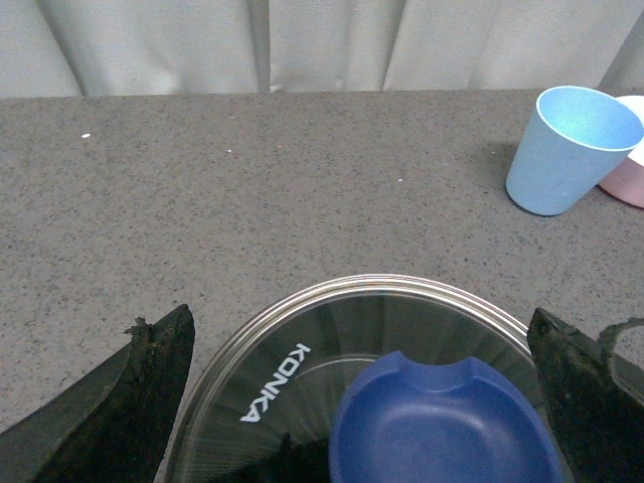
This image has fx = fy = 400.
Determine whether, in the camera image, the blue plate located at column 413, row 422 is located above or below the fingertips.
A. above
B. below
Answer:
B
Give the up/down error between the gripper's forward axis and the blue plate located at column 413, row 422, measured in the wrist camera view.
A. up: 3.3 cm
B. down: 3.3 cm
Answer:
B
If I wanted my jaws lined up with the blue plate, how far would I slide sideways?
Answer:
Right: 1.6 cm.
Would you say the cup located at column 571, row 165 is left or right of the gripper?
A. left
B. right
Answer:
B
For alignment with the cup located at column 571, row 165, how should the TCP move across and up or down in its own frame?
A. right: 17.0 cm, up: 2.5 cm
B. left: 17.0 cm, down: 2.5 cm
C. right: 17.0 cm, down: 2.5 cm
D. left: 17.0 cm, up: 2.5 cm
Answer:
C
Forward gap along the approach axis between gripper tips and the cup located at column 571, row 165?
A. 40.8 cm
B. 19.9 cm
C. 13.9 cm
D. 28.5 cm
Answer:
B
